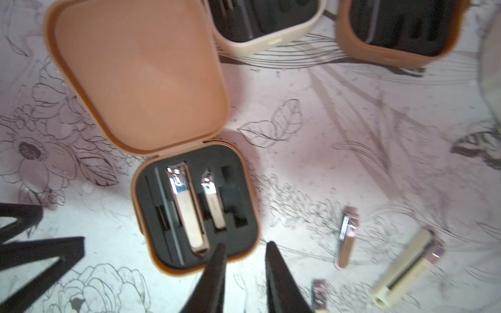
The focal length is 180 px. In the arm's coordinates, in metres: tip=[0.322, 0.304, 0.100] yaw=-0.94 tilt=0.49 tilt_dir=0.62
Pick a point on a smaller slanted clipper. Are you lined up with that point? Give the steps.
Smaller slanted clipper: pixel (214, 202)
Going straight down, the gripper lands at: (247, 212)
Gap right in the picture ~ -0.031 m
Gap up in the picture ~ 0.009 m
Picture right, in the arm's axes = (cos(yaw), sin(yaw)) = (cos(-0.94), sin(-0.94)) = (0.590, -0.808)
Picture up, in the arm's axes = (-sin(yaw), cos(yaw)) = (0.808, 0.590)
Move = gap right * picture right + gap up * picture up = -0.031 * (0.590, -0.808) + 0.009 * (0.808, 0.590) = (-0.011, 0.030) m
Goal = tip + move = (0.322, 0.304) + (-0.011, 0.030) = (0.311, 0.334) m
Length of the move = sqrt((-0.011)**2 + 0.030**2) = 0.032 m
Lined up (within 0.02 m)? 0.032 >= 0.02, so no
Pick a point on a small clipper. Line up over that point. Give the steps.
Small clipper: pixel (423, 252)
Going straight down, the gripper lands at: (247, 212)
Gap right in the picture ~ 0.171 m
Gap up in the picture ~ -0.037 m
Picture right, in the arm's axes = (cos(yaw), sin(yaw)) = (cos(-0.94), sin(-0.94)) = (0.590, -0.808)
Picture up, in the arm's axes = (-sin(yaw), cos(yaw)) = (0.808, 0.590)
Move = gap right * picture right + gap up * picture up = 0.171 * (0.590, -0.808) + (-0.037) * (0.808, 0.590) = (0.071, -0.160) m
Goal = tip + move = (0.322, 0.304) + (0.071, -0.160) = (0.393, 0.144) m
Length of the move = sqrt(0.071**2 + (-0.160)**2) = 0.175 m
Lined up already (within 0.02 m)? 0.175 >= 0.02, so no
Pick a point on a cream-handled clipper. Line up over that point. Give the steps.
Cream-handled clipper: pixel (178, 172)
Going straight down, the gripper lands at: (247, 212)
Gap right in the picture ~ -0.063 m
Gap up in the picture ~ 0.035 m
Picture right, in the arm's axes = (cos(yaw), sin(yaw)) = (cos(-0.94), sin(-0.94)) = (0.590, -0.808)
Picture up, in the arm's axes = (-sin(yaw), cos(yaw)) = (0.808, 0.590)
Move = gap right * picture right + gap up * picture up = -0.063 * (0.590, -0.808) + 0.035 * (0.808, 0.590) = (-0.009, 0.072) m
Goal = tip + move = (0.322, 0.304) + (-0.009, 0.072) = (0.313, 0.376) m
Length of the move = sqrt((-0.009)**2 + 0.072**2) = 0.073 m
Lined up already (within 0.02 m)? 0.073 >= 0.02, so no
